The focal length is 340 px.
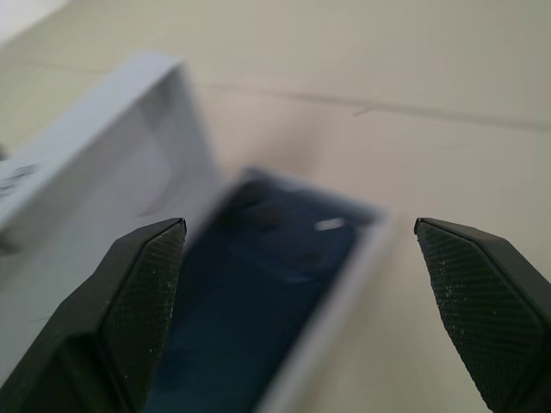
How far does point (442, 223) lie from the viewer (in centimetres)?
9.3

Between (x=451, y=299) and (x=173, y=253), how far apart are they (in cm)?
7.1

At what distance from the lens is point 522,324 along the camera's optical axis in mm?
60

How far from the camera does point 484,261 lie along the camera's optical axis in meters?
0.07

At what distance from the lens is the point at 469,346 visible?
7.4 centimetres

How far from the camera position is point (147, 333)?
0.07 metres

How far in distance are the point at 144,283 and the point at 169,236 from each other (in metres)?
0.02

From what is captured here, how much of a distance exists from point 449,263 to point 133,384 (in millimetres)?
75

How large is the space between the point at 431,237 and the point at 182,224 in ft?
0.24

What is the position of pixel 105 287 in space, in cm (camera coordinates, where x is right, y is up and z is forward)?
(-3.0, -1.5, 6.2)

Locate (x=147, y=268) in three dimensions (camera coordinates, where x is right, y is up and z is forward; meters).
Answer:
(-0.026, -0.013, 0.072)

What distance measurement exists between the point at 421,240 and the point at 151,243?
76mm

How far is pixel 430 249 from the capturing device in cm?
9.4

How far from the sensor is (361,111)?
0.23 metres

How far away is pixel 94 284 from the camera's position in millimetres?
63

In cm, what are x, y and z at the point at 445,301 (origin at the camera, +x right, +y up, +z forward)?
(4.4, -2.4, 8.5)

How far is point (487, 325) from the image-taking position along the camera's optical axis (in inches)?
2.68

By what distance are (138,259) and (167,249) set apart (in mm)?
16
